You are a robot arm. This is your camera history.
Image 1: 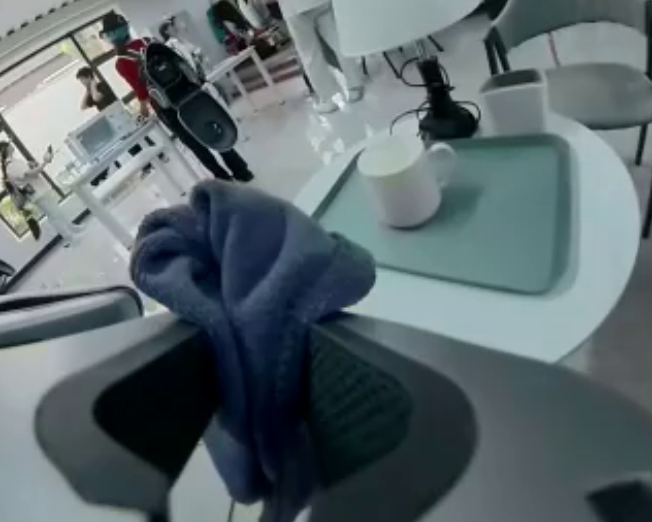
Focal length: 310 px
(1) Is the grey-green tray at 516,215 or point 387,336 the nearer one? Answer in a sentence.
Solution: Weighing the grey-green tray at 516,215 against point 387,336 for camera distance, the nearer is point 387,336.
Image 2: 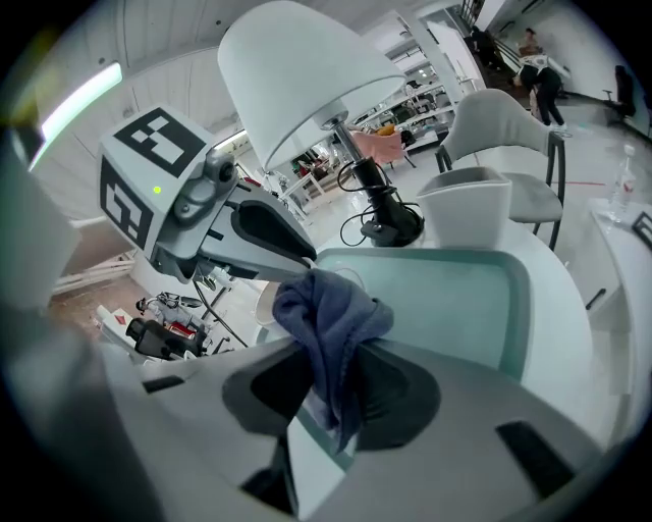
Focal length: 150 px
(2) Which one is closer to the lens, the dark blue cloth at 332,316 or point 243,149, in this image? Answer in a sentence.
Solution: Out of the dark blue cloth at 332,316 and point 243,149, closest to the camera is the dark blue cloth at 332,316.
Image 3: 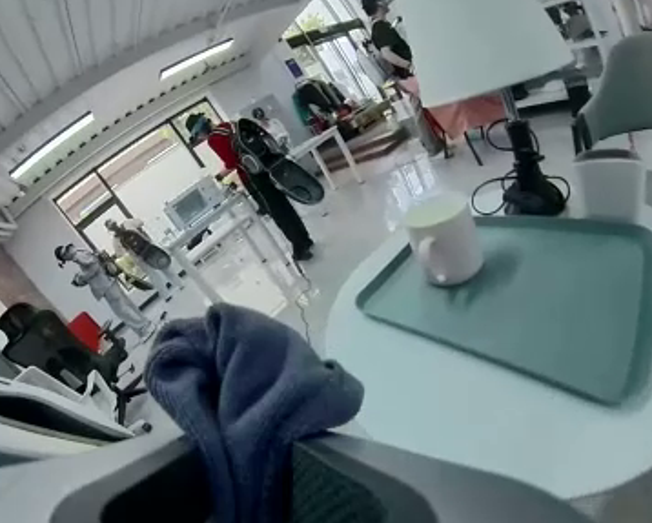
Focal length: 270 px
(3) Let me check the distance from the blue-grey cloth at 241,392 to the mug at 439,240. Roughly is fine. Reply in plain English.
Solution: Straight-line distance, the blue-grey cloth at 241,392 to the mug at 439,240: 29 cm.
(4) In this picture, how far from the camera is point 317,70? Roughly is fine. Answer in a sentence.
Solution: The camera's distance to point 317,70 comes out to 491 cm.
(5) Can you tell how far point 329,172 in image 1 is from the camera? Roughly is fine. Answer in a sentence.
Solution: The distance from the camera to point 329,172 in image 1 is 58 cm.
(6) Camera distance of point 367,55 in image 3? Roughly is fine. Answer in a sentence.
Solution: Seen from the camera, point 367,55 in image 3 lies at a depth of 249 cm.
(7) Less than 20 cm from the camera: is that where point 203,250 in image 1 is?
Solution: yep
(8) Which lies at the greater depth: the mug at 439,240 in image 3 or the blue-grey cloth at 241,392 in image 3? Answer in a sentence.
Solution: Of the mug at 439,240 in image 3 and the blue-grey cloth at 241,392 in image 3, the one with the larger depth is the mug.
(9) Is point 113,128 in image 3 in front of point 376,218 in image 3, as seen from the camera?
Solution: nope
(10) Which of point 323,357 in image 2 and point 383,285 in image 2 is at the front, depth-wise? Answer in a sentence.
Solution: Between point 323,357 in image 2 and point 383,285 in image 2, the one more in the foreground is point 323,357 in image 2.
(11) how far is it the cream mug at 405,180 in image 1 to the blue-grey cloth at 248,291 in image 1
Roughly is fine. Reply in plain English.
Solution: Straight-line distance, the cream mug at 405,180 in image 1 to the blue-grey cloth at 248,291 in image 1: 29 cm.
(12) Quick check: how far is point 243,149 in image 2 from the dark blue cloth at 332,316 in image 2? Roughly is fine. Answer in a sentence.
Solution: Going straight from point 243,149 in image 2 to the dark blue cloth at 332,316 in image 2 covers 527 cm.
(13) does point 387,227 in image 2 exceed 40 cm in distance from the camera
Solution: nope
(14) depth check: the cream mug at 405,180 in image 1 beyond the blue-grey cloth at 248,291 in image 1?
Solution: yep
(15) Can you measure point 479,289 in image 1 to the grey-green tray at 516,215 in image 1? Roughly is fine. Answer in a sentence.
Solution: A straight line from point 479,289 in image 1 to the grey-green tray at 516,215 in image 1 would be 10 cm long.
